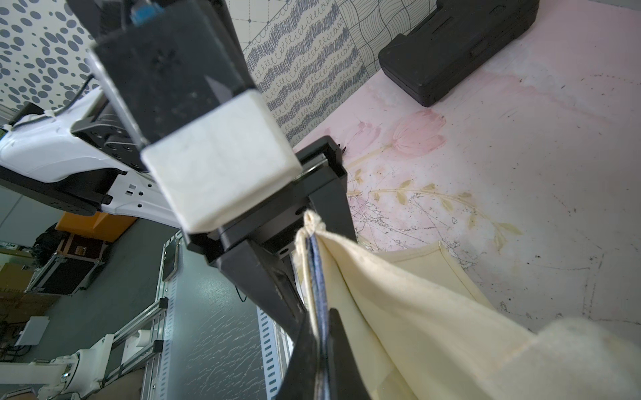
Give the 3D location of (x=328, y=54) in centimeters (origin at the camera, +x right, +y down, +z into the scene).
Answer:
(3.0, -34.7, 59.0)

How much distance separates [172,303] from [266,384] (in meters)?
0.473

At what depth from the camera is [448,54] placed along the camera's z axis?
0.423 metres

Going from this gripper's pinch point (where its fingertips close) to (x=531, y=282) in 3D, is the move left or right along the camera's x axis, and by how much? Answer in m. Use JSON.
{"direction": "right", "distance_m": 0.274}

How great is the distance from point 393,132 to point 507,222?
0.892 feet

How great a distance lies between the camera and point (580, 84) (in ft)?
1.119

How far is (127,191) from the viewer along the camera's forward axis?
346mm

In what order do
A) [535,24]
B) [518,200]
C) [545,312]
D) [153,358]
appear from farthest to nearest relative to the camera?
[153,358] → [535,24] → [518,200] → [545,312]

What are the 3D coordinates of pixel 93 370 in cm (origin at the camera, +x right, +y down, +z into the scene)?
(-75.0, 54.9, 75.0)

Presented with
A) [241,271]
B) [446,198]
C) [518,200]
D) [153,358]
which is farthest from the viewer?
[153,358]

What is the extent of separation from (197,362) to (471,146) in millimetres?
760

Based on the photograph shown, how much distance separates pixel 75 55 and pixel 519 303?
0.853m

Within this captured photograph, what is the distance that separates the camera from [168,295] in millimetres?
760

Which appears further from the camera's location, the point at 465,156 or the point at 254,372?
the point at 254,372

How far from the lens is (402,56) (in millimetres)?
491

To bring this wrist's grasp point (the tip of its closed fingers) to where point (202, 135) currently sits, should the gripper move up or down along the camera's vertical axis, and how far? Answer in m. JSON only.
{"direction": "up", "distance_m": 0.065}

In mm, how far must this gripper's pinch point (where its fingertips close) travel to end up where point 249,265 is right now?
44

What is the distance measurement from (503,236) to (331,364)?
1.198ft

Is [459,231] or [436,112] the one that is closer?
[459,231]

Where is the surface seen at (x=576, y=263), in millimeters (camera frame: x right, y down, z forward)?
(314, 77, 271)

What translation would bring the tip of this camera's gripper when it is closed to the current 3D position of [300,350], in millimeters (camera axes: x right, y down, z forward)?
(-6, -5, -24)

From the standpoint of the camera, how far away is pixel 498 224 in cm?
32.9

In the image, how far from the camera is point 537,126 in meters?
0.351

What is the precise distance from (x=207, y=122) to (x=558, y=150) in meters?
0.465

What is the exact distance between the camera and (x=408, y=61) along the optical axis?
47.5cm

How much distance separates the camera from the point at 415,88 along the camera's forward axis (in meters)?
0.452

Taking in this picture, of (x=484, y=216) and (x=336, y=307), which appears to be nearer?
(x=336, y=307)
